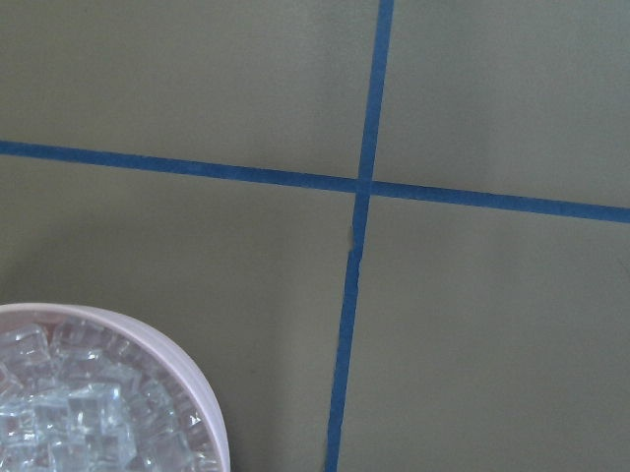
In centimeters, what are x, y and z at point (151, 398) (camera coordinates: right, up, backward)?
(-9.7, -9.7, -26.8)

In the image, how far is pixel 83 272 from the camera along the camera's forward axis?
0.330 metres

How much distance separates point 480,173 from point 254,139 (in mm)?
161

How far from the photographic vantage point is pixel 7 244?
1.088ft

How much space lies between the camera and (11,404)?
10.69 inches

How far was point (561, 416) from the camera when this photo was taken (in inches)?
12.54

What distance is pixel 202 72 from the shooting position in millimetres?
324

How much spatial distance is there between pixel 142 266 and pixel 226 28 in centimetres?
18.1

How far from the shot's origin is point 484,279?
319 millimetres

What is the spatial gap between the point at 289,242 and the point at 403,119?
4.62 inches

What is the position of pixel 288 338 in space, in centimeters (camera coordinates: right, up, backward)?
(-2.0, -7.5, -32.5)

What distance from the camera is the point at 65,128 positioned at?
32.9 centimetres

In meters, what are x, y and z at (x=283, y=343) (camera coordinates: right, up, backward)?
(-0.024, -0.078, -0.325)

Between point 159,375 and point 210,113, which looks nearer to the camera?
point 159,375

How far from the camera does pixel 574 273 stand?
0.316 metres

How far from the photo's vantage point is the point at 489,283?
31.9cm

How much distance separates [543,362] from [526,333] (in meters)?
0.024

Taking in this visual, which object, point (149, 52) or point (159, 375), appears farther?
point (149, 52)

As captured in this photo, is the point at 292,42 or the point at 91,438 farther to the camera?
the point at 292,42

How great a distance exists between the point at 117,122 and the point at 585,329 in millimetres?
362

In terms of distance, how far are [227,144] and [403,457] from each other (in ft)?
0.839
